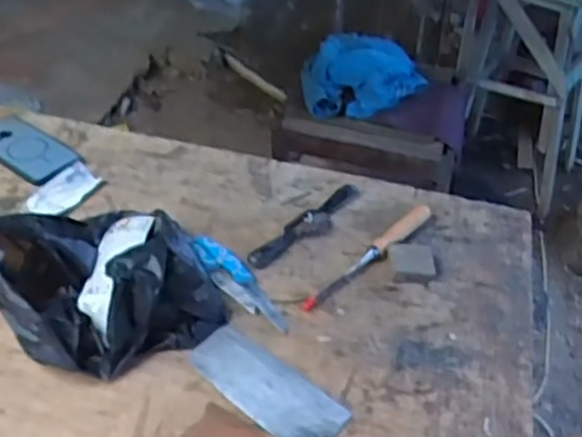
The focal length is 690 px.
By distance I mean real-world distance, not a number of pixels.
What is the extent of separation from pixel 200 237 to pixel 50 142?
32.4 centimetres

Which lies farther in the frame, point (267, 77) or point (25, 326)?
point (267, 77)

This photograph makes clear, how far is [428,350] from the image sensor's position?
2.700ft

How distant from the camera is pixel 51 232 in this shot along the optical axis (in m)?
0.85

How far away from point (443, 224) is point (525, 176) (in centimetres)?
151.3

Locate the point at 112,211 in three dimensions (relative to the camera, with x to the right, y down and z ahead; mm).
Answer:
(-238, -12, 978)

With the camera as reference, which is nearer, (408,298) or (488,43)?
(408,298)

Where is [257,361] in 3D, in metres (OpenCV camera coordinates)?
(-0.035, 0.159, 0.814)

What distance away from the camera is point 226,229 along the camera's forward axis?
96.9 cm

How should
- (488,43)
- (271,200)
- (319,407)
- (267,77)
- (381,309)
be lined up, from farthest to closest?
(267,77), (488,43), (271,200), (381,309), (319,407)

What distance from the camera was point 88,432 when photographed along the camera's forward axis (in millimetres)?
754

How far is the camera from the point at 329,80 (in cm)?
180.3

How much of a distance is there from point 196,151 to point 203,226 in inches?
6.53

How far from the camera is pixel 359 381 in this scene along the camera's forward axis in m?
0.80

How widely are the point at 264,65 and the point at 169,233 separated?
2105 mm

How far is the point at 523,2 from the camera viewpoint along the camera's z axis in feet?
6.69

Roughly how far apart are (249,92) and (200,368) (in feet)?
6.96

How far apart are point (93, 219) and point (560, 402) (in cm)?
134.5

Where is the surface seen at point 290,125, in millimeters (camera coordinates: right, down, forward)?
(1, -229, 1706)

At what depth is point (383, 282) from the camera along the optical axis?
89.8cm

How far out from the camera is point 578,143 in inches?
96.61

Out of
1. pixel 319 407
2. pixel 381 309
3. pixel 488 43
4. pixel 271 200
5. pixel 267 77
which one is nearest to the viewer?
pixel 319 407

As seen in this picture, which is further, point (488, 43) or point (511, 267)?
point (488, 43)
